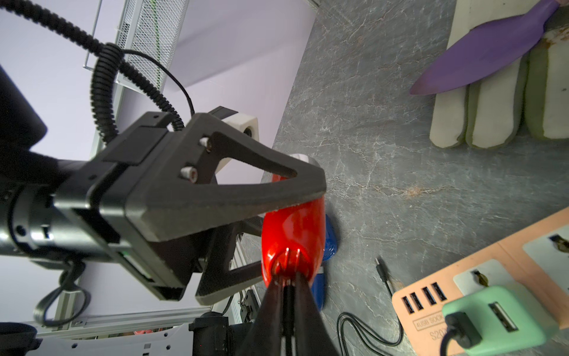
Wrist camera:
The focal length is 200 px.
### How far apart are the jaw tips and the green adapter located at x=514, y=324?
4.8 inches.

